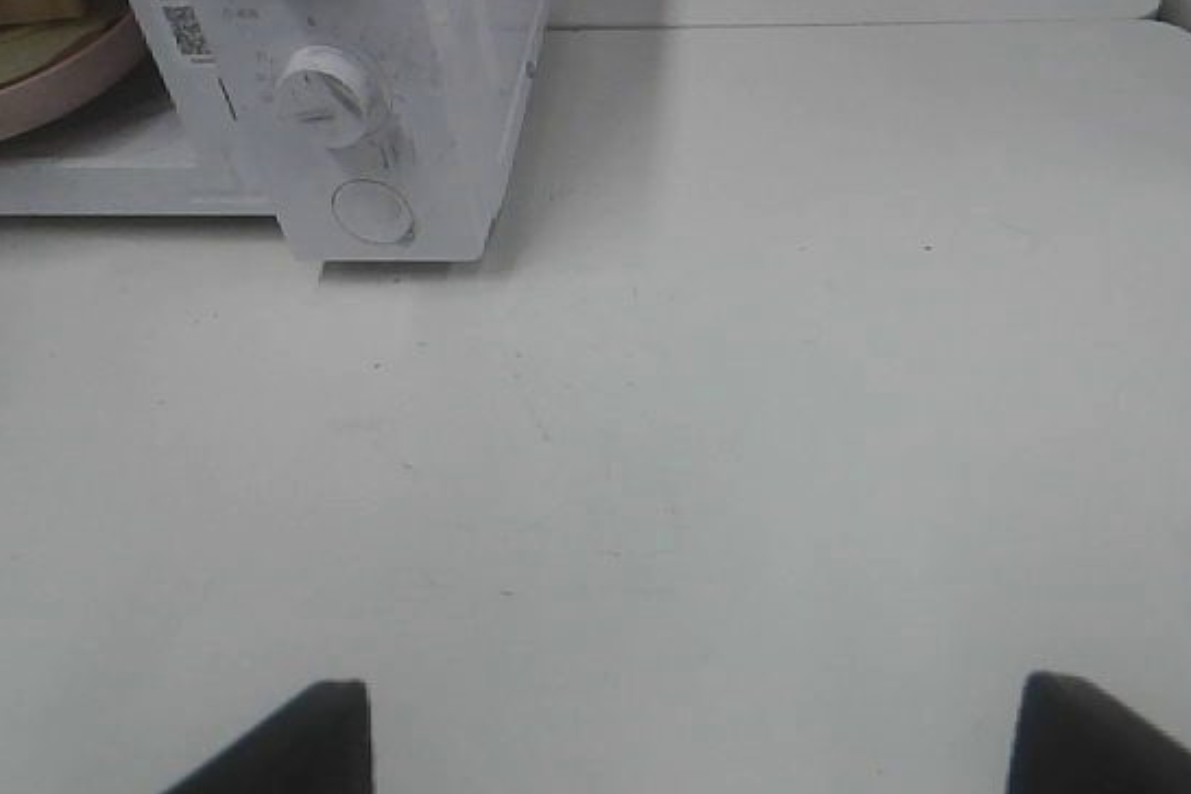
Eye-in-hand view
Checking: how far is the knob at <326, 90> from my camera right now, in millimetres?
It's roughly 438mm from the lens.

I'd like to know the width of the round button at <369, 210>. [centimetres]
Best guess: 3.6cm.

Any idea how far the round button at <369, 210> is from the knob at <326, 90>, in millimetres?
74mm or so.

